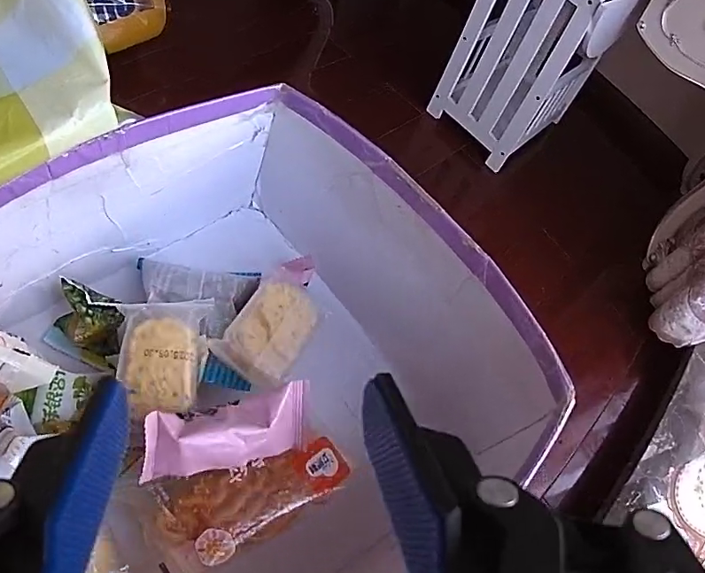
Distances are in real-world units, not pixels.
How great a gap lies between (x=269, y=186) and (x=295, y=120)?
0.069 meters

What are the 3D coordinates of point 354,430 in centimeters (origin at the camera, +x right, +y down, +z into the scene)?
(0.3, 9.1, 34.0)

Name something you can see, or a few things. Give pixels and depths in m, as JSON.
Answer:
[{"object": "snacks", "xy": [162, 381], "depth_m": 0.261}, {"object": "pink packet", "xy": [224, 434], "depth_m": 0.244}, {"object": "purple-rimmed box", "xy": [472, 257], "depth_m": 0.287}]

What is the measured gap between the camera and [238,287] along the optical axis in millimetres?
336

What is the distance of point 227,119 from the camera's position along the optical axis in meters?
0.297

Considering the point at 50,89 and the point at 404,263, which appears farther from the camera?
the point at 404,263

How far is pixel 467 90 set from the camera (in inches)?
45.12

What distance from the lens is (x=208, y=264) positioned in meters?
0.364

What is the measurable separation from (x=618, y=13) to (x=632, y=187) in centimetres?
60.2

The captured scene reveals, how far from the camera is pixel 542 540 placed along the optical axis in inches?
2.74

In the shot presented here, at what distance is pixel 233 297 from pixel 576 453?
858 millimetres

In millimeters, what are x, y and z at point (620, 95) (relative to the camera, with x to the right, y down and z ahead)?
(850, -559, 1468)

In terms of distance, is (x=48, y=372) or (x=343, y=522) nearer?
(x=48, y=372)

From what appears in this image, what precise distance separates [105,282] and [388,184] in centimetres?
19.2

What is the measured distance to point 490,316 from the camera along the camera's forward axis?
0.956 feet

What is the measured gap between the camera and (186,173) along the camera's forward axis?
0.313 meters

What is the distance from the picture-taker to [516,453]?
275 millimetres
